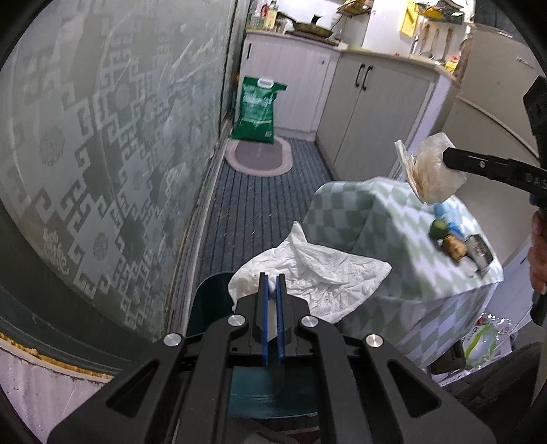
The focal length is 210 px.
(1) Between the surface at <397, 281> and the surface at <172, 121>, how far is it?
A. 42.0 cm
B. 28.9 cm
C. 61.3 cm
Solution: A. 42.0 cm
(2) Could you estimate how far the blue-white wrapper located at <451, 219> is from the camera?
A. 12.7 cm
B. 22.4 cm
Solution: B. 22.4 cm
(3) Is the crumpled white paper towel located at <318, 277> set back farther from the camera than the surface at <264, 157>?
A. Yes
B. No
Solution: B. No
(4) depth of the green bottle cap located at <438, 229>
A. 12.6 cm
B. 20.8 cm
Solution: B. 20.8 cm
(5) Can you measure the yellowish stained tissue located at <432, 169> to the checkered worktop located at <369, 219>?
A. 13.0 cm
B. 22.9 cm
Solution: A. 13.0 cm
